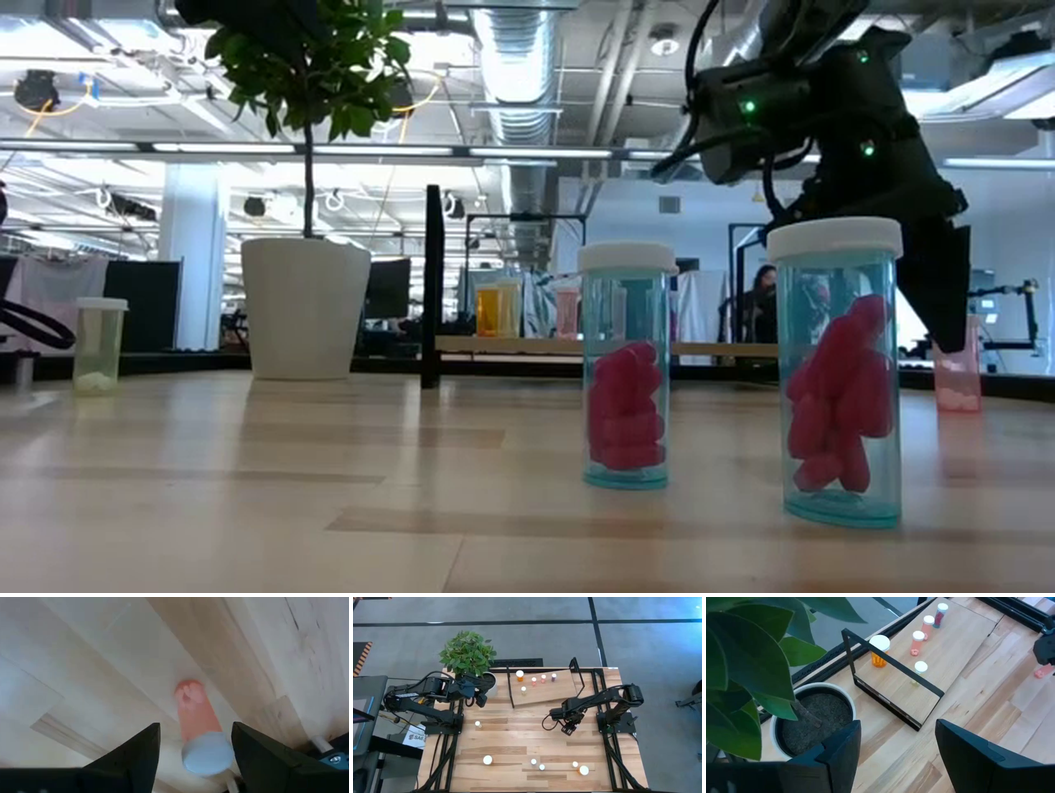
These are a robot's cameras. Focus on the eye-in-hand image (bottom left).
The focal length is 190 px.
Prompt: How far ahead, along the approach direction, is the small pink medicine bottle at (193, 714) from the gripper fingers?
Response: Roughly 0.7 cm

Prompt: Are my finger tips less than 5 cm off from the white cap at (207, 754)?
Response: Yep

